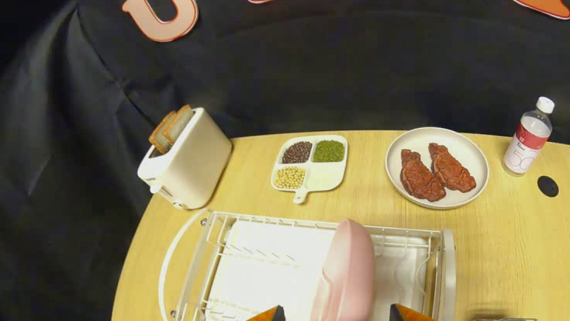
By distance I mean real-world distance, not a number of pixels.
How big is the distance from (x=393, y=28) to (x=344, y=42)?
0.340 feet

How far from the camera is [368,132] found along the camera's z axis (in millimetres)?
532

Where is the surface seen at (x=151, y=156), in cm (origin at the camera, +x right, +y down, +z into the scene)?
(-28.6, -2.4, 49.3)

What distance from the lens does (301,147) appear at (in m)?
0.550

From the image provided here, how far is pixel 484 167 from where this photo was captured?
0.347m

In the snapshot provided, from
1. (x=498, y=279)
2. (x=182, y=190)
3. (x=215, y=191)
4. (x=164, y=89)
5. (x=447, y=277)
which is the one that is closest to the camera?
(x=447, y=277)

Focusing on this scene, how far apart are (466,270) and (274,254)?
308 millimetres

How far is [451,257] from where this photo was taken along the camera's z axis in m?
0.204

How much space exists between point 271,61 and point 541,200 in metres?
0.652

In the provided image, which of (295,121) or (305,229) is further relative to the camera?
(295,121)

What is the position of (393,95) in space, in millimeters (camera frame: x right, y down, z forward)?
(229, -175, 514)

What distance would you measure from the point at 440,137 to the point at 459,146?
0.044m

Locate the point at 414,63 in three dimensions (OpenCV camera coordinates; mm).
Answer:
(240, -236, 430)

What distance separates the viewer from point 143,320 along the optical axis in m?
0.392

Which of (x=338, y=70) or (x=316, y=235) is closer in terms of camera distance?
(x=316, y=235)

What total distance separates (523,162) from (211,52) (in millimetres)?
729

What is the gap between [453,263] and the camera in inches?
7.70

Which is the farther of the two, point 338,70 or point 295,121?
point 295,121

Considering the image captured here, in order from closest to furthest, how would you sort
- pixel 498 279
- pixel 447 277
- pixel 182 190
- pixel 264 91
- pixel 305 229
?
pixel 447 277, pixel 498 279, pixel 305 229, pixel 182 190, pixel 264 91

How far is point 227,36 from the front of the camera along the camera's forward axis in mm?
529

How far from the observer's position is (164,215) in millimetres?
582

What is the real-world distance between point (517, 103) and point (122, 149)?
1.193m

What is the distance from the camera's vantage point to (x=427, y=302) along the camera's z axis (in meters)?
0.253
